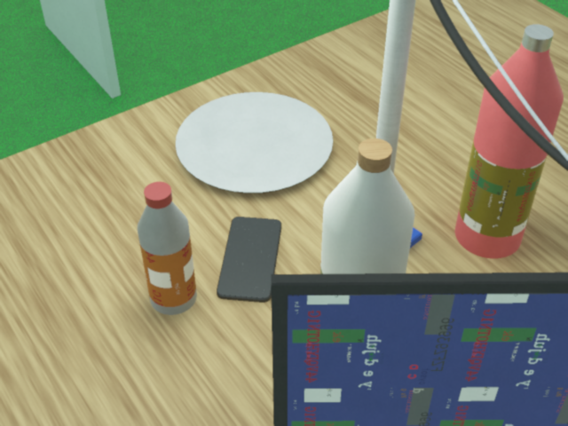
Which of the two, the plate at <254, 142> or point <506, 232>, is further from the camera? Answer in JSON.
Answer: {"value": "plate at <254, 142>"}
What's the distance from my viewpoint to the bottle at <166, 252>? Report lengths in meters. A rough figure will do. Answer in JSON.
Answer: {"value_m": 0.91}
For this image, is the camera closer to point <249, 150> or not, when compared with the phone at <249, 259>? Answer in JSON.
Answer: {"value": false}
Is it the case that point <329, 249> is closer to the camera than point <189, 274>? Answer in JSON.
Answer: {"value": true}
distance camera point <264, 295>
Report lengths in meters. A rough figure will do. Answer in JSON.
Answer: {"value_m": 1.00}
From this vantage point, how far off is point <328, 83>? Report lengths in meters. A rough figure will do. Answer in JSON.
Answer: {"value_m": 1.33}
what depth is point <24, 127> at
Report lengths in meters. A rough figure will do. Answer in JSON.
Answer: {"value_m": 2.55}
